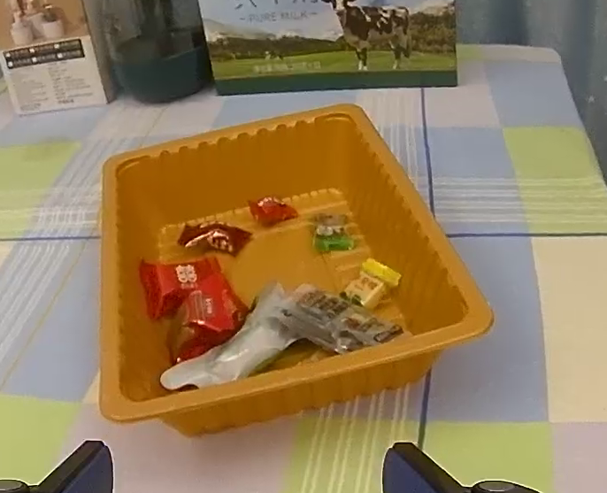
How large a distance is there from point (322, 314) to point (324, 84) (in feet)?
1.275

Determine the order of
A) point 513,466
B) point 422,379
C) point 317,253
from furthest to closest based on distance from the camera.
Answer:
point 317,253, point 422,379, point 513,466

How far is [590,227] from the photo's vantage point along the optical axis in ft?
1.613

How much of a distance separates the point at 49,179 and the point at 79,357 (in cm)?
26.8

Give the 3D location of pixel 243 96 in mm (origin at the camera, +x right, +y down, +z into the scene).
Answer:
(-66, -172, 743)

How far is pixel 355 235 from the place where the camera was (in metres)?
0.513

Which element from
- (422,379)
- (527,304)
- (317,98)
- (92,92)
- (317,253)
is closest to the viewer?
(422,379)

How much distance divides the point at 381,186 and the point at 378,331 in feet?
0.393

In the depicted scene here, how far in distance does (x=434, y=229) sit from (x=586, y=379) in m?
0.135

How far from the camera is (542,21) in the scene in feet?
2.672

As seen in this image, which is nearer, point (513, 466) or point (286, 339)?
point (513, 466)

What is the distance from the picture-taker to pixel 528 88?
2.273ft

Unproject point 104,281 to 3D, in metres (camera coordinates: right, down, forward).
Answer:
(-0.125, 0.022, 0.405)

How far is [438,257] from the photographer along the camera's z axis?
39.1 centimetres

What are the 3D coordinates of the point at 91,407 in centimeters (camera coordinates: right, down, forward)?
(-13.8, 10.5, 41.0)

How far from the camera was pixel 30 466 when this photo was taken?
0.373 meters

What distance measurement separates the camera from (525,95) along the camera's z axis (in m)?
0.676

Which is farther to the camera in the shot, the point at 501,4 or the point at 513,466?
the point at 501,4

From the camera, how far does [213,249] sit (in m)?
0.519

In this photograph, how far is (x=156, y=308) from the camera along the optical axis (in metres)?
0.438

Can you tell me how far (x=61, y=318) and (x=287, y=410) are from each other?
206 mm

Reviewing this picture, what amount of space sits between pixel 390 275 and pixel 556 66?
44.5 cm

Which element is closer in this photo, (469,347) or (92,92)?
(469,347)
